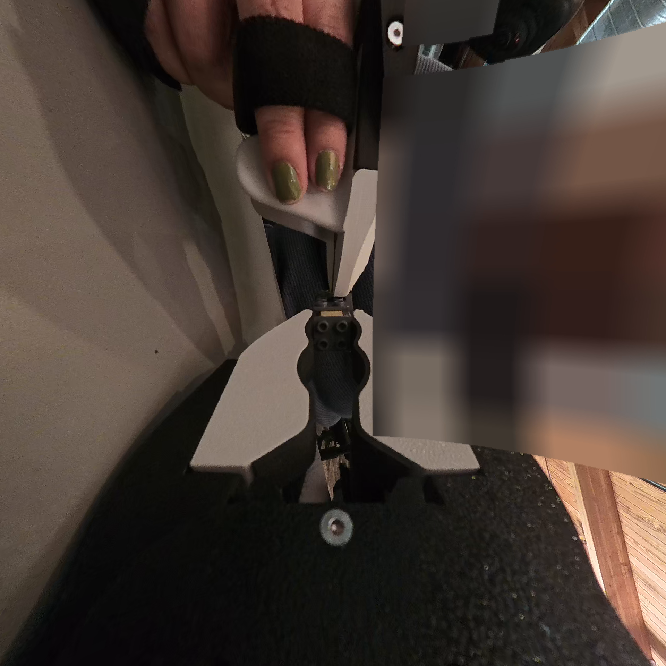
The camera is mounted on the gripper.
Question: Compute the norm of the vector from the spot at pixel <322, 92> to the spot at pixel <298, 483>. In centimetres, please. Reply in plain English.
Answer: As the crow flies, the spot at pixel <322, 92> to the spot at pixel <298, 483> is 21.7cm.

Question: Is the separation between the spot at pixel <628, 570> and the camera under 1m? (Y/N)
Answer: N

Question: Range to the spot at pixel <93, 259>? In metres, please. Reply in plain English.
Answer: The distance between the lens and the spot at pixel <93, 259> is 0.075m.

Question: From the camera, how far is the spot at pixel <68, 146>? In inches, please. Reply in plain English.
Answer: The spot at pixel <68, 146> lies at roughly 3.0in from the camera.

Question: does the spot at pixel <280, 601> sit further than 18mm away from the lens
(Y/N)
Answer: Y

